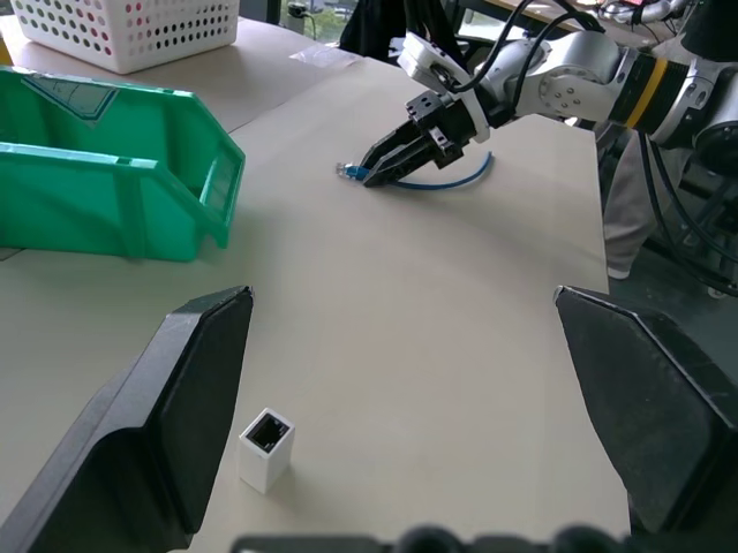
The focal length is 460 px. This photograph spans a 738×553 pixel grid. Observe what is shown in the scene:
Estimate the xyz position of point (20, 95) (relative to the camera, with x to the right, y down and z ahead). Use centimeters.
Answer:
(-24.8, -13.1, 31.9)

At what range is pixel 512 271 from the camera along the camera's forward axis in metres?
0.371

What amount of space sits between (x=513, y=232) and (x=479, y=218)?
0.034 meters

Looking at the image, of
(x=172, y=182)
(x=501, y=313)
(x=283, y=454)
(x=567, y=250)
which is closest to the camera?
(x=283, y=454)

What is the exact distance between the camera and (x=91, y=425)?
0.060m

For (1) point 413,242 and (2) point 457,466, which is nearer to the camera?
(2) point 457,466

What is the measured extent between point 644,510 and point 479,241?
33.3 cm

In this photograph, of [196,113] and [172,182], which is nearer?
[172,182]

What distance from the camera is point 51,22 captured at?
512 mm

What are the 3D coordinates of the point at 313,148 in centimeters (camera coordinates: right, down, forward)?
(-5.7, -13.2, 46.1)

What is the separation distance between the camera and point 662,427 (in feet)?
0.225

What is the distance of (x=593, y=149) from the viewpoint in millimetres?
621

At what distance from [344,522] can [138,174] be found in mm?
215

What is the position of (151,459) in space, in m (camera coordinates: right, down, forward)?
(-0.030, 0.025, 0.061)

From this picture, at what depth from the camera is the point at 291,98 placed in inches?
21.51

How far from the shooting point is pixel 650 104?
36.0 centimetres

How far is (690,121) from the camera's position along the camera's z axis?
355 millimetres

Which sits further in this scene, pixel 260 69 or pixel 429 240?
pixel 260 69

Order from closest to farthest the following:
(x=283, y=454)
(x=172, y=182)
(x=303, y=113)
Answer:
1. (x=283, y=454)
2. (x=172, y=182)
3. (x=303, y=113)

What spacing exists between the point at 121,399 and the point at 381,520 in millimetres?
178

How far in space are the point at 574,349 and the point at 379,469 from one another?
0.157m

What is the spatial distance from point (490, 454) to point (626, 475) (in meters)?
0.175

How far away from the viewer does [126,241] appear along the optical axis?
0.955 feet
